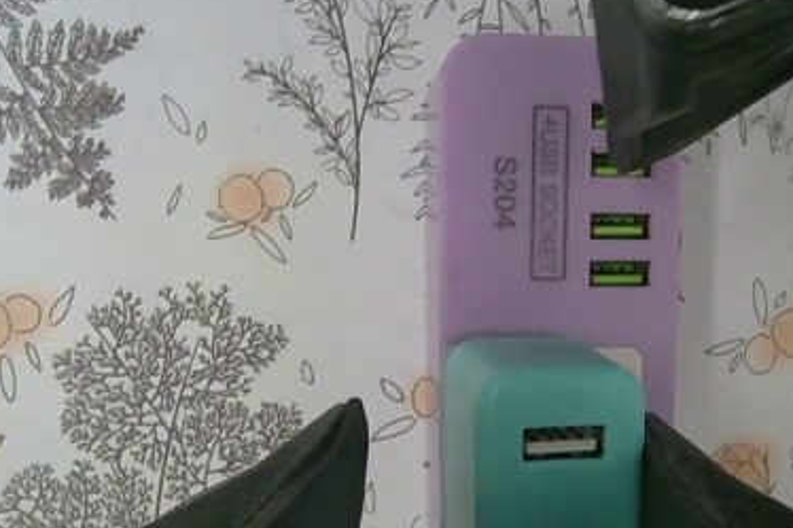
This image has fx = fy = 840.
1. In the image, should the purple socket strip seen at (509,177) move up or down to reach the teal plug seen at (541,476)?
down
2. which direction does the teal plug seen at (541,476) have to move sideways to be centered in the pic?
left
